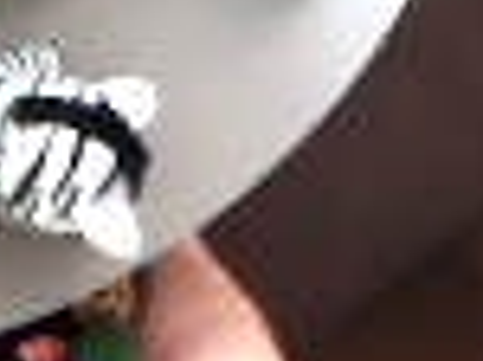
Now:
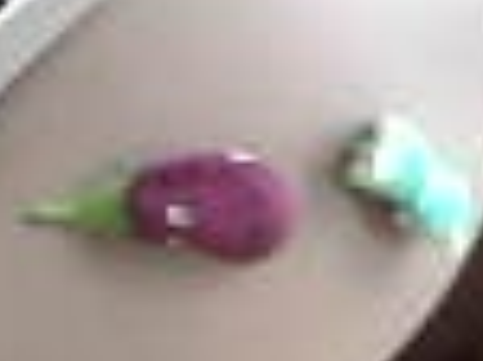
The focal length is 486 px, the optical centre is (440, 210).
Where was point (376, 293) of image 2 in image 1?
[260, 38]
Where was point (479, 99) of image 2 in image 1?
out of view
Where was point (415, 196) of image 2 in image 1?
out of view
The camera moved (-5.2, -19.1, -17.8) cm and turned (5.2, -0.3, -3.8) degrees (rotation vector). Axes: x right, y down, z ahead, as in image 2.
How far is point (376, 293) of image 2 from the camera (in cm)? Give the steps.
Match in image 1: (260, 38)
Lens distortion: too large to triangulate
Estimated depth ~ 52.0 cm
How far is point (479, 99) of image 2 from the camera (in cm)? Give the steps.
Match in image 1: out of view, so can't triangulate
Estimated depth ~ 56.4 cm
